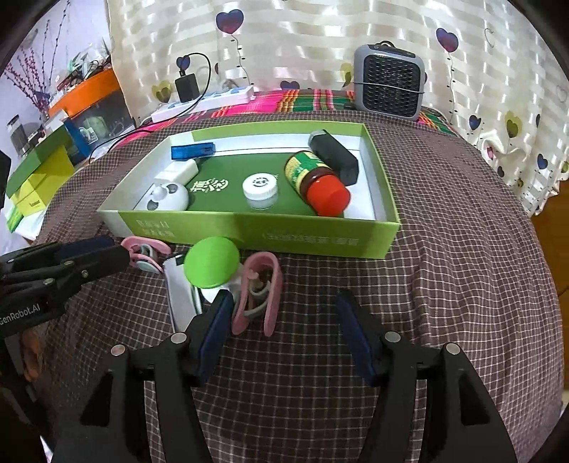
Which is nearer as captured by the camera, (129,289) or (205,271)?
(205,271)

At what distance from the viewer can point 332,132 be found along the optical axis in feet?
0.683

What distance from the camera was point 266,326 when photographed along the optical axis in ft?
0.357

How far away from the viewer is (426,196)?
0.575ft

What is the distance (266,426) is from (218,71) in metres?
0.618

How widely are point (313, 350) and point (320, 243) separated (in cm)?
6.3

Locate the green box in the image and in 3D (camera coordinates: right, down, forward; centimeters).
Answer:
(249, 233), at (-2.1, -0.3, 13.3)

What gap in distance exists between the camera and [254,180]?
0.166 m

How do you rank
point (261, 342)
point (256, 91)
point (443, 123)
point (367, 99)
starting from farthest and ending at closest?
point (256, 91) > point (443, 123) > point (367, 99) > point (261, 342)

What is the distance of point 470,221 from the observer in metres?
0.148

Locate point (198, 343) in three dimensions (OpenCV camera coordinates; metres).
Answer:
(-0.032, 0.039, 0.070)

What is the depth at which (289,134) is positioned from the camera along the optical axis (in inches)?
8.58

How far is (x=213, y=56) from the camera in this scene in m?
0.368

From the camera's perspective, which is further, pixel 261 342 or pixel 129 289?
pixel 129 289

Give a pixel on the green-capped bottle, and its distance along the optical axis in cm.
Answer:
(212,262), 11.4 cm

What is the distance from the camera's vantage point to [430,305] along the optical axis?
10.7cm

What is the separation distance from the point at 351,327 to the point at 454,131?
451 mm

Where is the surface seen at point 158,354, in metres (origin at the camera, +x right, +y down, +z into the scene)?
(-0.046, 0.042, 0.062)

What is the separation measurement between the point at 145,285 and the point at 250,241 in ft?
0.292
